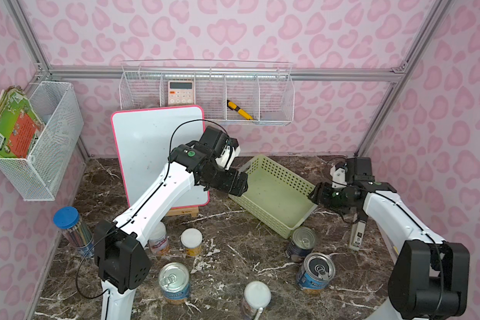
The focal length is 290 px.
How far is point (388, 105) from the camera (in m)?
1.049
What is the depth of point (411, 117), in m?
0.971
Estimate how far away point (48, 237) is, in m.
1.007
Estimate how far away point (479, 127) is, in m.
0.741
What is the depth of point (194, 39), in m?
0.910
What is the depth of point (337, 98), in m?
1.067
